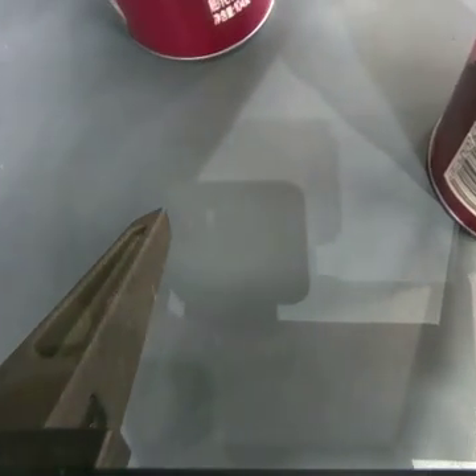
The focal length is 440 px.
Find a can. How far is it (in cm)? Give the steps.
Location: (183, 28)
Opposite edges: (128, 30), (258, 30)
Size in the image = 258 - 128 = 130 px
True size ≈ 5.6 cm
Distance from the camera = focal length * true size / size in the image = 440 * 5.6 / 130 = 19.0 cm
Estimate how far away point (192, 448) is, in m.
0.15
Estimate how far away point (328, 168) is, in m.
0.17
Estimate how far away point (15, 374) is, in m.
0.07
